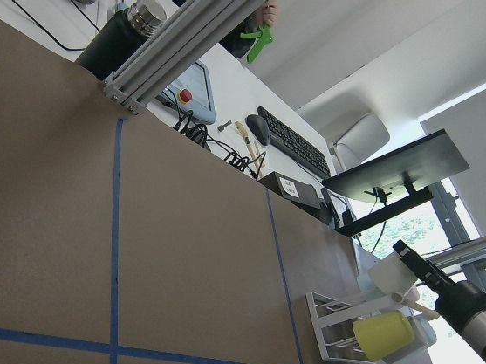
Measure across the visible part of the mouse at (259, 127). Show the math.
Real size ≈ 10.0 cm
Opposite edges: (249, 114), (269, 140)
Size in pixels = √((269 - 249)² + (140 - 114)²) = 33 px
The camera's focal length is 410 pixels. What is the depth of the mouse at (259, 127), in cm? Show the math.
Distance = focal length × real size / size in pixels = 410 × 10.0 / 33 = 124.2 cm
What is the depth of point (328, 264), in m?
0.988
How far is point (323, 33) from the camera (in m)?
2.447
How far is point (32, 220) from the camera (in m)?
0.437
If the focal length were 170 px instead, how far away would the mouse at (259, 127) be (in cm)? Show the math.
Distance = focal length × real size / size in pixels = 170 × 10.0 / 33 = 51.5 cm
